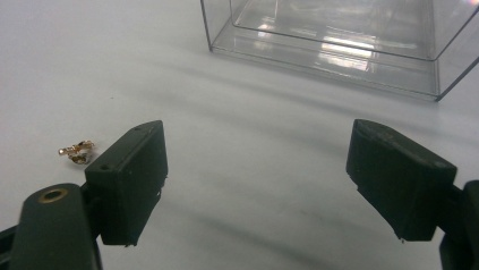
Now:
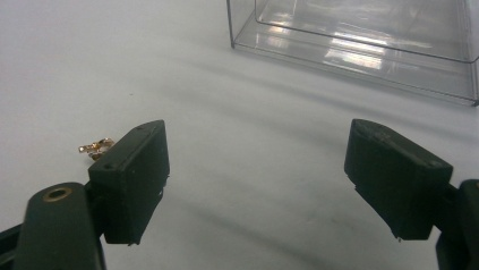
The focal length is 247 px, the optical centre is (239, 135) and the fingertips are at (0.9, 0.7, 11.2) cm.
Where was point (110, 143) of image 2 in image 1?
[90, 145]
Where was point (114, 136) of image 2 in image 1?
[95, 138]
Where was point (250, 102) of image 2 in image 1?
[229, 104]
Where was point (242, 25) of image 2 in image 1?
[220, 29]
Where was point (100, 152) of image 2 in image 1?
[80, 154]
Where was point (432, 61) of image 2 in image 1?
[401, 61]
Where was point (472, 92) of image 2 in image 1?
[434, 88]
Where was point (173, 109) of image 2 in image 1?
[154, 112]
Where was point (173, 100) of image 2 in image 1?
[154, 103]
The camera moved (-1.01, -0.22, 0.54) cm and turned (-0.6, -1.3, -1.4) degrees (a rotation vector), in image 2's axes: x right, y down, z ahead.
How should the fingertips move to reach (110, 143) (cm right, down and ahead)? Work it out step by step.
Match in image 1: (90, 145)
Lens distortion: small
Corrected for the turn = (90, 145) rotated by (0.6, 1.3, 1.4) degrees = (97, 139)
Shift in x = 97 - 110 = -13 px
Pixels from centre = 97 - 239 = -142 px
Depth = (focal length · move right - pixels from centre · move ahead) / shift = (247 · (-1.01) - (-142) · 0.54) / (-13) = (-249.47 - (-76.68)) / (-13) = -172.79 / (-13) = 13.3 cm
Right of the camera = (x - centre x) · depth / focal length = (110 - 239) · 13.3 / 247 = -6.9 cm
Down from the camera = (y - centre y) · depth / focal length = (143 - 135) · 13.3 / 247 = 0.4 cm
From the fingertips = (right, down, depth) - fingertips = (-6.9, 0.4, 13.3) - (0.9, 0.7, 11.2) = (-7.8, -0.3, 2.1) cm
Between the fingers? no
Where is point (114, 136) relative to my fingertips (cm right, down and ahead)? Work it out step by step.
Match in image 1: (95, 138)
Lens distortion: small
Corrected for the turn = (95, 138) rotated by (0.6, 1.3, 1.4) degrees = (102, 132)
Shift in x = 102 - 114 = -12 px
Pixels from centre = 102 - 239 = -137 px
Depth = (focal length · move right - pixels from centre · move ahead) / shift = (247 · (-1.01) - (-137) · 0.54) / (-12) = (-249.47 - (-73.98)) / (-12) = -175.49 / (-12) = 14.6 cm
Right of the camera = (x - centre x) · depth / focal length = (114 - 239) · 14.6 / 247 = -7.4 cm
Down from the camera = (y - centre y) · depth / focal length = (136 - 135) · 14.6 / 247 = 0.1 cm
From the fingertips = (right, down, depth) - fingertips = (-7.4, 0.1, 14.6) - (0.9, 0.7, 11.2) = (-8.3, -0.6, 3.4) cm
Between the fingers? no
